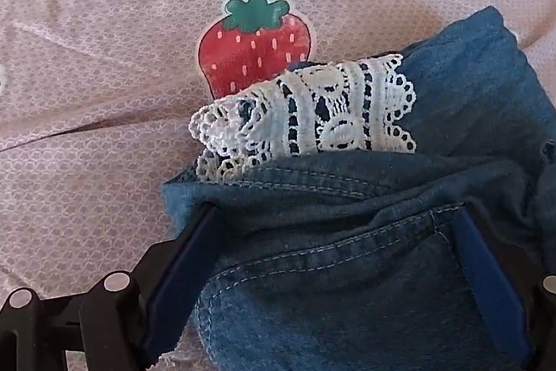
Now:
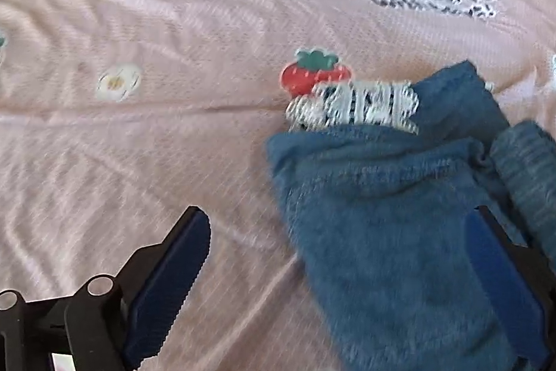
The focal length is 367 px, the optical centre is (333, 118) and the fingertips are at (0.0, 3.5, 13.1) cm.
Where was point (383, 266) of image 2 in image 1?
out of view
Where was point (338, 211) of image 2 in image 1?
[276, 327]
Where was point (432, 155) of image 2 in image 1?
[428, 200]
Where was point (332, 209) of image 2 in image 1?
[266, 322]
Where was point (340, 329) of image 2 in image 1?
out of view
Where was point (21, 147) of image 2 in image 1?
out of view
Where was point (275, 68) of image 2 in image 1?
[190, 34]
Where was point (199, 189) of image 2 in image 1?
[75, 267]
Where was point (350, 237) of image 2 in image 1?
out of view
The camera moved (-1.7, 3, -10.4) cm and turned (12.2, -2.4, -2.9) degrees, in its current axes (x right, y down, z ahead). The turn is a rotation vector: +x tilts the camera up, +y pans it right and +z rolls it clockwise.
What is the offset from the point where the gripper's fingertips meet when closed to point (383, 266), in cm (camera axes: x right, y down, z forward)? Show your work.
Match in image 1: out of view, so can't triangulate
Depth ≈ 16.1 cm
Right of the camera ≈ 2.3 cm
Down from the camera ≈ 6.9 cm
Offset = (right, down, depth) - fingertips = (2.3, 6.9, 16.1) - (0.0, 3.5, 13.1) = (2.3, 3.4, 3.0) cm
Between the fingers? no
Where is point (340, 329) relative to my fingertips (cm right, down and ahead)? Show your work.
Match in image 1: out of view, so can't triangulate
Depth ≈ 15.0 cm
Right of the camera ≈ 0.3 cm
Down from the camera ≈ 9.8 cm
Offset = (right, down, depth) - fingertips = (0.3, 9.8, 15.0) - (0.0, 3.5, 13.1) = (0.3, 6.3, 1.9) cm
Between the fingers? no
